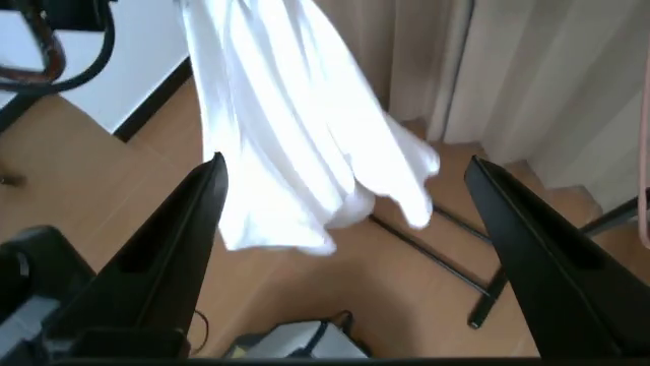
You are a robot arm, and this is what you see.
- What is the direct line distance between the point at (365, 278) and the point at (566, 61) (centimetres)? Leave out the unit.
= 88.9
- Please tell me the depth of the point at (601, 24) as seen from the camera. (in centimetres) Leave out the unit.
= 69.8
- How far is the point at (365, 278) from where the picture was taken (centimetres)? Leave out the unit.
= 122.9
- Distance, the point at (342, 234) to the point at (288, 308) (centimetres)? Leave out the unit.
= 34.4
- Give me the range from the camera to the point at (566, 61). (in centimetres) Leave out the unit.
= 78.9
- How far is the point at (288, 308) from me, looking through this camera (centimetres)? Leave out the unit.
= 123.9
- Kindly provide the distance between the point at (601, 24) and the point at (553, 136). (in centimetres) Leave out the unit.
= 41.2
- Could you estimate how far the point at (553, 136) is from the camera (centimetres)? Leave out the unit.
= 103.9
